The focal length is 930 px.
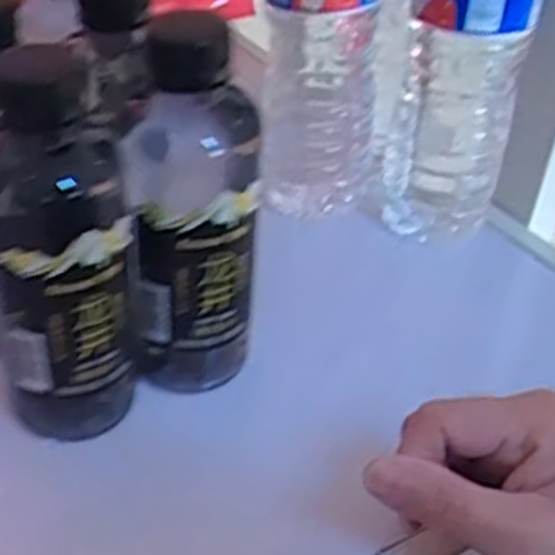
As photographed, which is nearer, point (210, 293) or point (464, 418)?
point (464, 418)

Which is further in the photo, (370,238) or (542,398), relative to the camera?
(370,238)

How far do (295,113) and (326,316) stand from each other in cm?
12.5

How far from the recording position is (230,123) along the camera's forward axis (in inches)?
14.22

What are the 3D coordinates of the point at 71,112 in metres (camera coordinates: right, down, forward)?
(-0.072, -0.057, 0.320)

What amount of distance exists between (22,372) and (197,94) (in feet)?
0.44

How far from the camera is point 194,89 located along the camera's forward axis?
1.143 ft

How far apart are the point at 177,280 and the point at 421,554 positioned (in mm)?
146

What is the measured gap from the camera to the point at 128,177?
0.35 m

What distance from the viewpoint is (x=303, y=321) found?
56.4 cm

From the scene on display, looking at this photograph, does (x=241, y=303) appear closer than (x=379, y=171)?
Yes

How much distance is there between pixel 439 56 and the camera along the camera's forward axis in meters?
0.47

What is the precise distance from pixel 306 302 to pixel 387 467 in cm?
24.9

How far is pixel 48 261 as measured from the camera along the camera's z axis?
332mm

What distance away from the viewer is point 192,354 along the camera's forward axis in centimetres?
40.8

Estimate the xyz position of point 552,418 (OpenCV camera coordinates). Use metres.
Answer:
(0.093, 0.049, 0.328)

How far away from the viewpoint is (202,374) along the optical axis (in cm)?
42.3

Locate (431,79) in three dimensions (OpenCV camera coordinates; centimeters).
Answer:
(7.5, -9.7, 48.0)

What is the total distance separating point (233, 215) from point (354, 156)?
0.18 m

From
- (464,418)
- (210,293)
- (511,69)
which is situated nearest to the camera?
(464,418)

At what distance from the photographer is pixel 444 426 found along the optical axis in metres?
0.33

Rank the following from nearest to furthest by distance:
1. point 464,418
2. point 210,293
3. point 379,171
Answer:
point 464,418
point 210,293
point 379,171

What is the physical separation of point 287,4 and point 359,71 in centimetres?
6.0
